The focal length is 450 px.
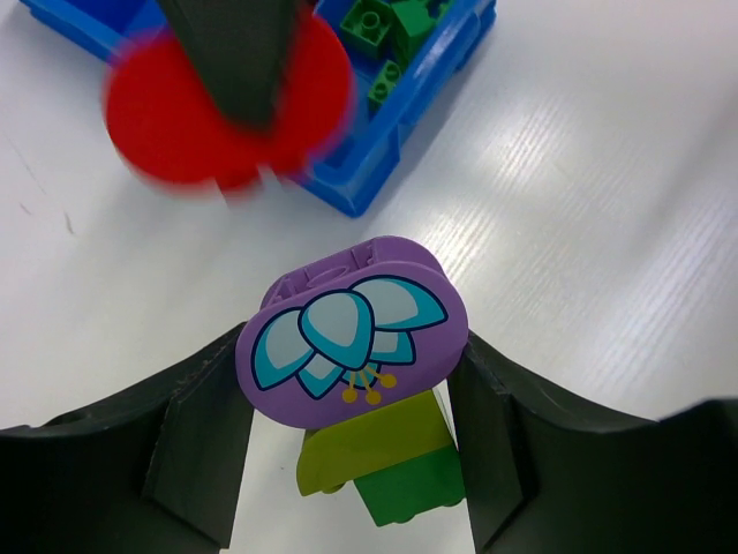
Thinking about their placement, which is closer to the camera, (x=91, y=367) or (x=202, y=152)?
(x=202, y=152)

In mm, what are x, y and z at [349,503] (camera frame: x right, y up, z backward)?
(-15, -150, -297)

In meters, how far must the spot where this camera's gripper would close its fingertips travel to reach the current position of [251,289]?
0.19

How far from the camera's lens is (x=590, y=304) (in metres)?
0.30

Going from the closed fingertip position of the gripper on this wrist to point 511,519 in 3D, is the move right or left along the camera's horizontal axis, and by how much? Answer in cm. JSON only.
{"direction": "right", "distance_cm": 3.2}

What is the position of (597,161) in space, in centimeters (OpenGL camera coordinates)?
(15.6, 8.1, -31.1)

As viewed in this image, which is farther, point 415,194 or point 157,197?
point 157,197

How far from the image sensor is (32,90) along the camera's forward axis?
36.7 cm

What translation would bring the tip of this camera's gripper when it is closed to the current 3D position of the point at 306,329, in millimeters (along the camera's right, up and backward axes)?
(-10, 6, 36)

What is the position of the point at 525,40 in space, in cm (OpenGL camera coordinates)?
(11.1, 17.3, -32.9)

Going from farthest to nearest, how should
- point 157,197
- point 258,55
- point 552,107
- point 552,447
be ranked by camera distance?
point 157,197, point 552,107, point 258,55, point 552,447

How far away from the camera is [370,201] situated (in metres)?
0.32

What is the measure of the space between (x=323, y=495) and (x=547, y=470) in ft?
0.89

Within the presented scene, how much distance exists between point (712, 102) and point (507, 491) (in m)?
0.35

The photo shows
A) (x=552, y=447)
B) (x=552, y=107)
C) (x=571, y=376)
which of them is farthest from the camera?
(x=552, y=107)

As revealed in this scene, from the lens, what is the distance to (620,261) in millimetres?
300

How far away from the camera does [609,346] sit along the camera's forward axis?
0.964 ft

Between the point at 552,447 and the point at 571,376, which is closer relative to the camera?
the point at 552,447

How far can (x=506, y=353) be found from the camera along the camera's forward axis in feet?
0.98

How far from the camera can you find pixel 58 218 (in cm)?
34.9

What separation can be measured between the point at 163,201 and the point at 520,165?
0.869 feet

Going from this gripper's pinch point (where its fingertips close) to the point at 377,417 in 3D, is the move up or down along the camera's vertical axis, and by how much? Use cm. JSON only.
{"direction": "down", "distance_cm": 1.9}

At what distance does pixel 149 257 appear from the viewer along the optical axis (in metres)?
0.34

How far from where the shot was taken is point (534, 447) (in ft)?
0.23

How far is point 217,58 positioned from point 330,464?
0.361ft

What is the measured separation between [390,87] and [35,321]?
1.037 feet

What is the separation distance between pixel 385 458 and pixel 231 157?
9.2 centimetres
